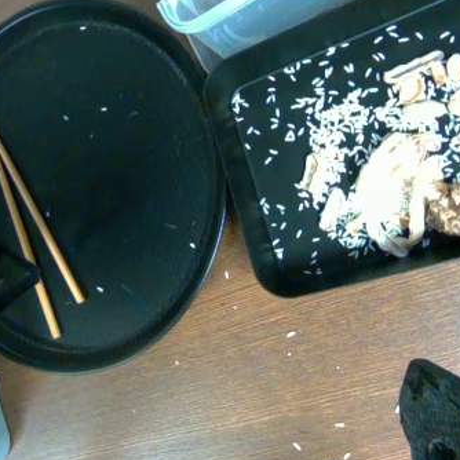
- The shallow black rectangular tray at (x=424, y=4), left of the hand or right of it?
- Right for the shallow black rectangular tray at (x=424, y=4).
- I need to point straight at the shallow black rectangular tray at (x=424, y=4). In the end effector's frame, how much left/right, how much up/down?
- The gripper should go 17.1 centimeters to the right and 7.8 centimeters up.
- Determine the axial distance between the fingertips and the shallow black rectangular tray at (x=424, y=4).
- 28.5 centimeters in the pointing direction.
